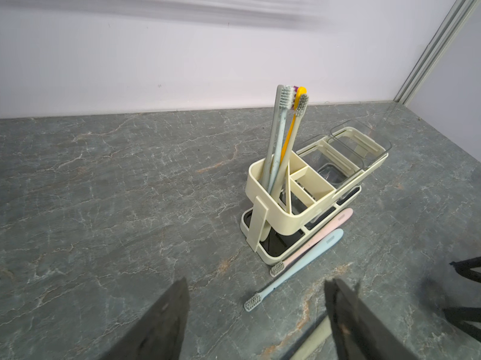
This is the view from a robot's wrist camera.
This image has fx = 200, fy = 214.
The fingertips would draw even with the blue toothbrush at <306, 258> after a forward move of 14 centimeters.
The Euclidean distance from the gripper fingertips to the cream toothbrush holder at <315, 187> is 18 centimeters.
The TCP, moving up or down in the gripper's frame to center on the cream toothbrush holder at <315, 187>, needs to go 3 centimeters down.
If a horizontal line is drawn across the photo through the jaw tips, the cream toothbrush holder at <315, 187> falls above it.
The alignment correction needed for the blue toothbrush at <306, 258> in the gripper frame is 7 centimeters right and 14 centimeters down.
